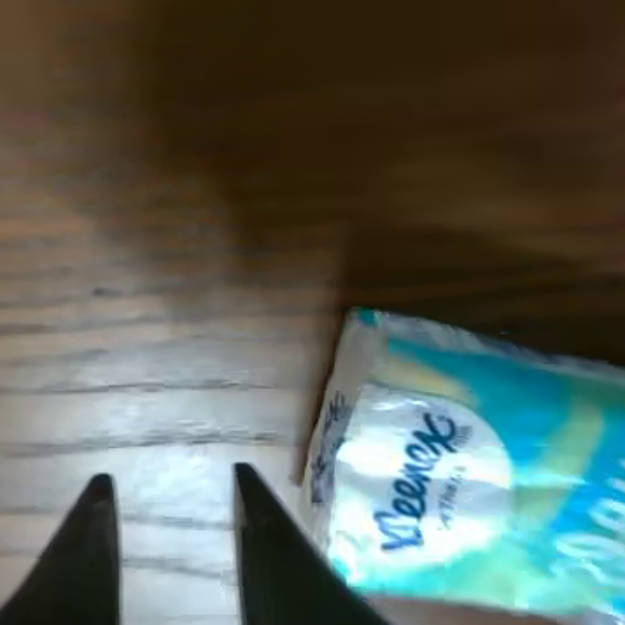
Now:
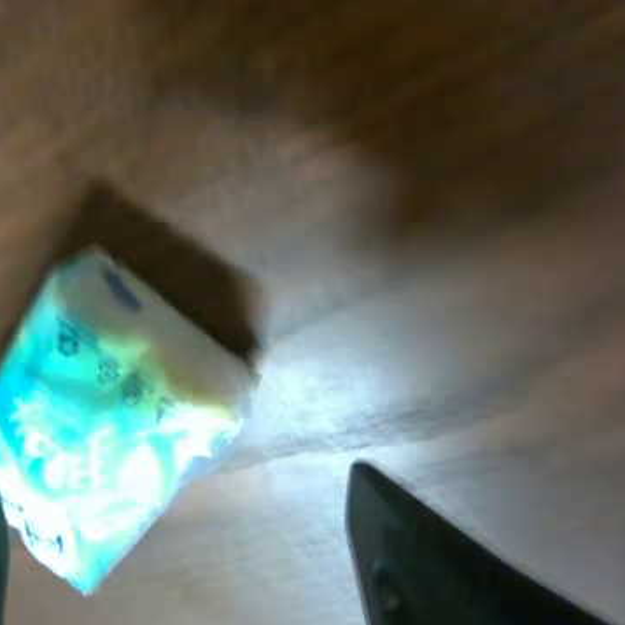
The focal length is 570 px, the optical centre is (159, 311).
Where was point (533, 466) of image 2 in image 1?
out of view
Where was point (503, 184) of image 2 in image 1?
out of view
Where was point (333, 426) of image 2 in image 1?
out of view
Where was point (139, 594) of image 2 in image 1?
out of view
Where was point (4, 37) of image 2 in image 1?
out of view
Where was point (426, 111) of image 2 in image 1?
out of view
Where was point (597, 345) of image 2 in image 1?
out of view
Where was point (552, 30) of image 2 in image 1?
out of view
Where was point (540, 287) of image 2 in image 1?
out of view
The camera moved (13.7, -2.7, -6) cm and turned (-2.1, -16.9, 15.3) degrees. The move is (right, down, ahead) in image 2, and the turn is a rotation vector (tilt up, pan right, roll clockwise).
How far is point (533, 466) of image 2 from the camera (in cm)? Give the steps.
Match in image 1: out of view, so can't triangulate
Depth ≈ 13.0 cm
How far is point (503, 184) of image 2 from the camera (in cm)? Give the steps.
Match in image 1: out of view, so can't triangulate
Depth ≈ 11.0 cm
